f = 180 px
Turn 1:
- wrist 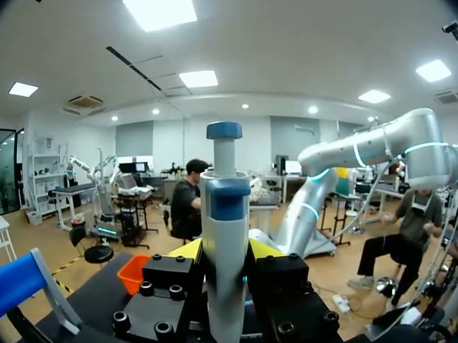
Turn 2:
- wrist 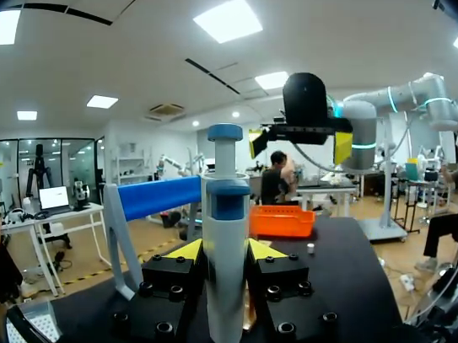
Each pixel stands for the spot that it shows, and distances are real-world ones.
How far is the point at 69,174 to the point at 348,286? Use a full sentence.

The point at 348,286 lies at a distance from the point at 69,174 of about 6.24m.

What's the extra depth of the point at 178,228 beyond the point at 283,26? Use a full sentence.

The depth gap between the point at 283,26 and the farther point at 178,228 is 1.48m.

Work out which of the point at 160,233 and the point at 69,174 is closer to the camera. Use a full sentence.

Between the point at 160,233 and the point at 69,174, the one more in the foreground is the point at 160,233.

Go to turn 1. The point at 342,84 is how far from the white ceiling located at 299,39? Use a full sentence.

The distance separating the white ceiling located at 299,39 and the point at 342,84 is roughly 1.60m.

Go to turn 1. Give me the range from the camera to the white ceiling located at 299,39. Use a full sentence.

The camera is separated from the white ceiling located at 299,39 by 1.60m.

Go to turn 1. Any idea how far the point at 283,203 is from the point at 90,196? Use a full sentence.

Measured in 3D, the distance from the point at 283,203 to the point at 90,196 is 5.70m.

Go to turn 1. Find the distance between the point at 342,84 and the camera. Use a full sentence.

Looking through the camera, the point at 342,84 is about 2.57m away.

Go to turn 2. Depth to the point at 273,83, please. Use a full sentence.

By my estimate, the point at 273,83 is 3.15m from the camera.

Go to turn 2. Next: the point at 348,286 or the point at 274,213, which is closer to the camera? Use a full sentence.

Looking at the point at 348,286 and the point at 274,213, what sits nearer the lens is the point at 348,286.

